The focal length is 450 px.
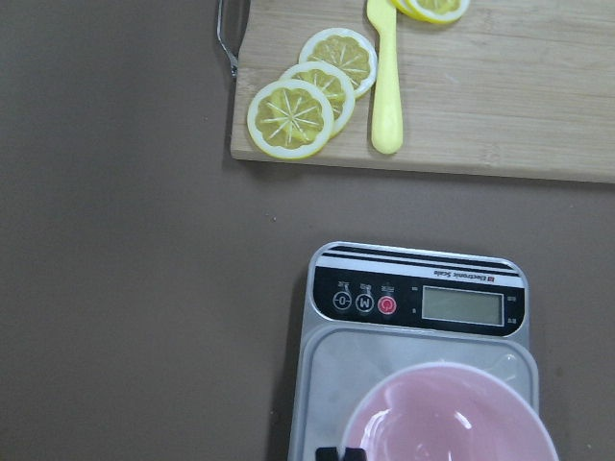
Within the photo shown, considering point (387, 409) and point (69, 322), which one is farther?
point (69, 322)

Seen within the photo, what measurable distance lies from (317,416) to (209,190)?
166mm

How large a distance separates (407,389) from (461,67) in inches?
9.45

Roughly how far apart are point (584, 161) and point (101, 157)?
1.142 feet

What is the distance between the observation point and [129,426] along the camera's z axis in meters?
0.28

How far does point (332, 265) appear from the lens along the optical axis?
29.0cm

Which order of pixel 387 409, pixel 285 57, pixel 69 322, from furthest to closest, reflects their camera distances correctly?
1. pixel 285 57
2. pixel 69 322
3. pixel 387 409

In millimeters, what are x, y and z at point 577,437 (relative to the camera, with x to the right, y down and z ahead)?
(182, 138, 300)

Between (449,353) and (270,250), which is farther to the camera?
(270,250)

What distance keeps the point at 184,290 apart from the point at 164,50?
0.18 meters

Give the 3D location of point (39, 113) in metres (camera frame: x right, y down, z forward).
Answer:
(-0.192, -0.086, 0.319)

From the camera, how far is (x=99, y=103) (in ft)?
1.06

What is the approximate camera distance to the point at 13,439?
27.5 cm

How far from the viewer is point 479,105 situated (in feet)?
1.08

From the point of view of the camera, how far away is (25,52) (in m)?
0.33

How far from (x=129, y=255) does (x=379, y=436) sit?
196 millimetres

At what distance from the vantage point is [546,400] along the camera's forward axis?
304mm

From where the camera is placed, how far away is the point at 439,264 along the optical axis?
29.6 cm

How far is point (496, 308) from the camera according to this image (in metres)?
0.29

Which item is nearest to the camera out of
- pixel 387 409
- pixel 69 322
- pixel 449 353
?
pixel 387 409

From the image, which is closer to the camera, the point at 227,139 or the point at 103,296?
the point at 103,296

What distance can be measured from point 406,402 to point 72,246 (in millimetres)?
235

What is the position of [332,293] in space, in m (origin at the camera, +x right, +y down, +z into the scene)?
(0.016, 0.039, 0.286)
